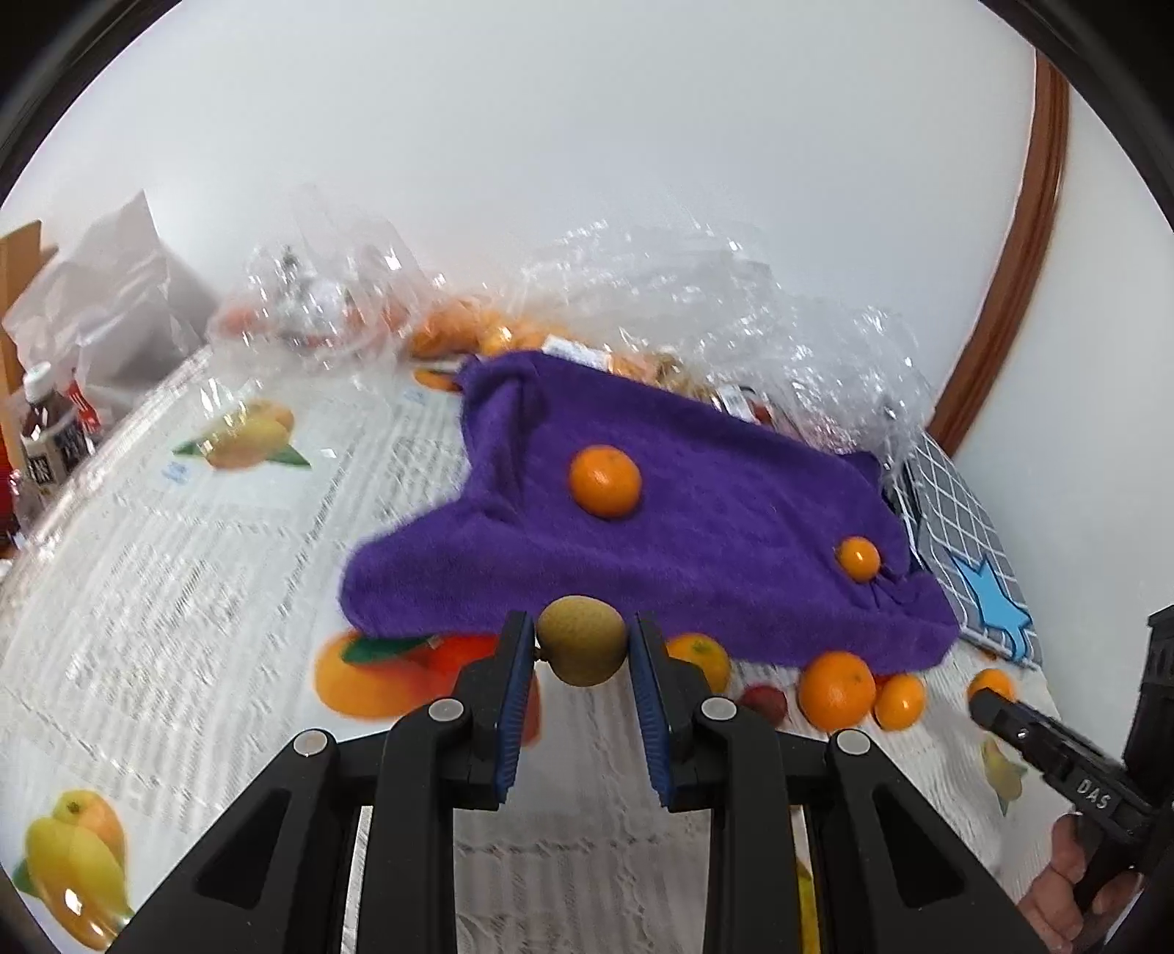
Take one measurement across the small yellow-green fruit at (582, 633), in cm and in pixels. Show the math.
Actual span: about 2.5 cm
Edge pixels: (582, 596), (582, 687)
Span in pixels = 687 - 596 = 91 px
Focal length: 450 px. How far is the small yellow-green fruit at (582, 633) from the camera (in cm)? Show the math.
Depth = focal length * actual span / span in pixels = 450 * 2.5 / 91 = 12.4 cm
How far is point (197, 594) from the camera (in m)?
0.131
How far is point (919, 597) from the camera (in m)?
0.268
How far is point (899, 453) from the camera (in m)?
0.389
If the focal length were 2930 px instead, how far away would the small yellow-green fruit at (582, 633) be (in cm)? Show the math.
Depth = focal length * actual span / span in pixels = 2930 * 2.5 / 91 = 80.5 cm
